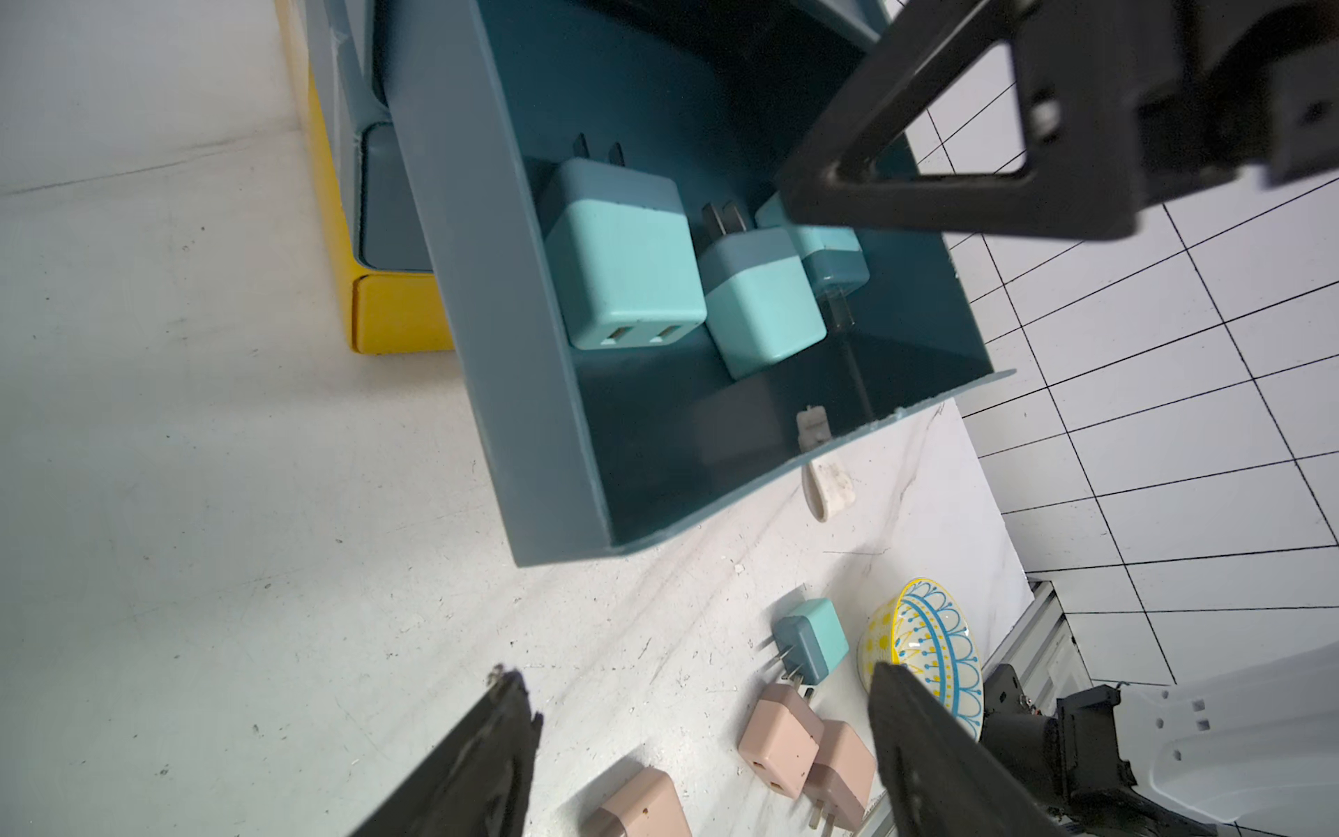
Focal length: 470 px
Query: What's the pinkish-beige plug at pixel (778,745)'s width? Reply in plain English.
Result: 47 mm wide.
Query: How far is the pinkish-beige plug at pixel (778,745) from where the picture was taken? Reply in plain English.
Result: It's roughly 291 mm from the lens.
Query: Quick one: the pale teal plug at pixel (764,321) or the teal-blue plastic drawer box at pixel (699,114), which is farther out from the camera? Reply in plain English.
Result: The teal-blue plastic drawer box is deeper.
